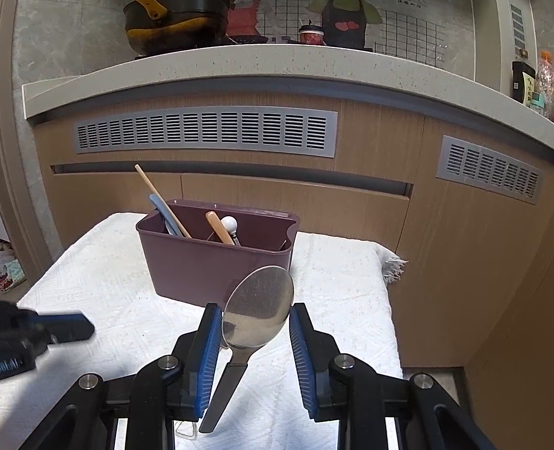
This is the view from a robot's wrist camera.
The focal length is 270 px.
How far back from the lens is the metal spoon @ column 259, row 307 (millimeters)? 121 millimeters
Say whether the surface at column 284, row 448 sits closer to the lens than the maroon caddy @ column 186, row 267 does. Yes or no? yes
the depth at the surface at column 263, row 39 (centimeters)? 82.0 centimeters
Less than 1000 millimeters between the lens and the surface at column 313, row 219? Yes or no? yes
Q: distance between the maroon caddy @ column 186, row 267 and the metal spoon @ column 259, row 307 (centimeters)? 20.0 centimeters
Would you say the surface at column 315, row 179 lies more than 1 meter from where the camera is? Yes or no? no
